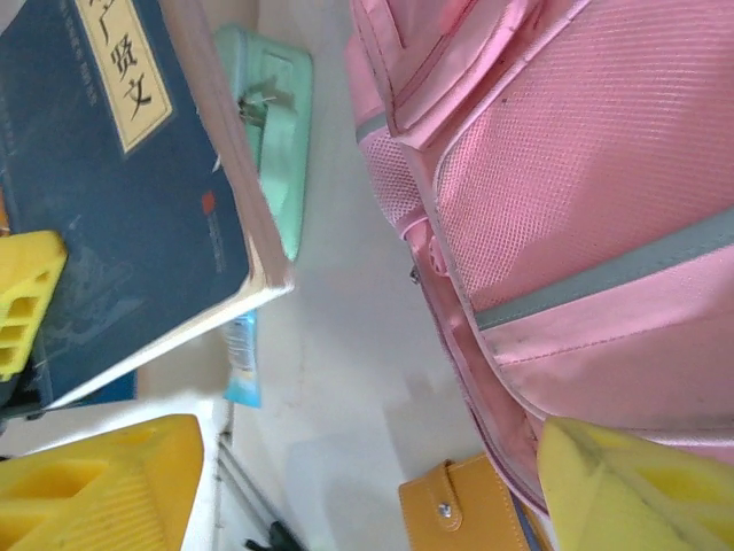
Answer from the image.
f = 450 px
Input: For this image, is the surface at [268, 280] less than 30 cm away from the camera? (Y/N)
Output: Y
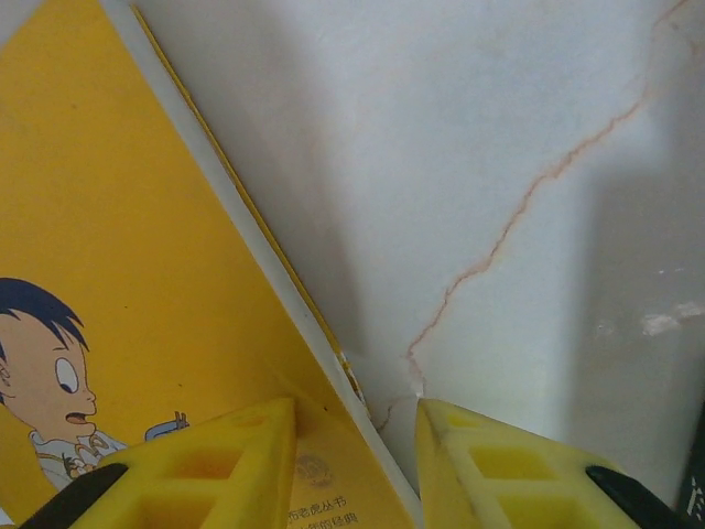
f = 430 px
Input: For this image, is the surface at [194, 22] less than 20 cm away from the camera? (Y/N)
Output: Y
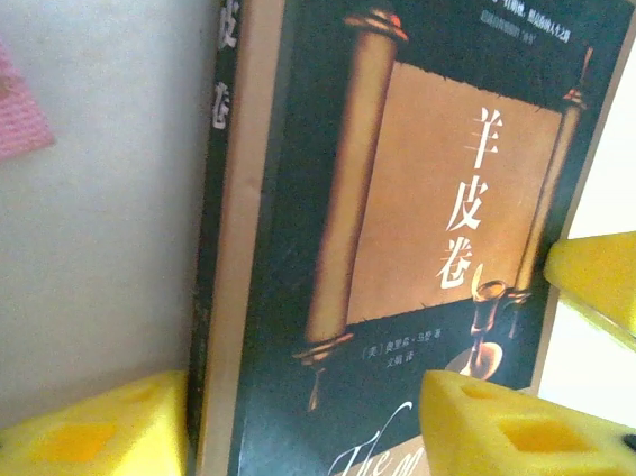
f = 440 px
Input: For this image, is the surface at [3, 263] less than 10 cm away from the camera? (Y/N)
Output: Y
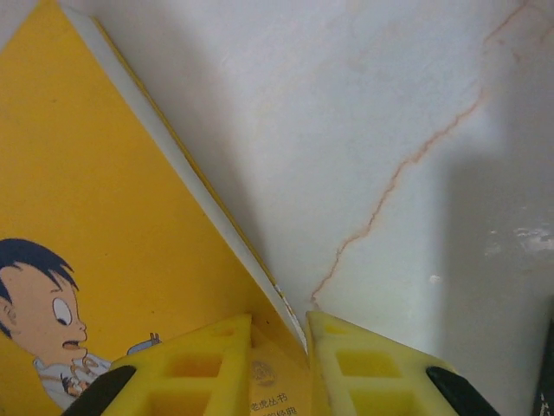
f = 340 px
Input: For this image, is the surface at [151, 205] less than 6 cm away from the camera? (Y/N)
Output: N
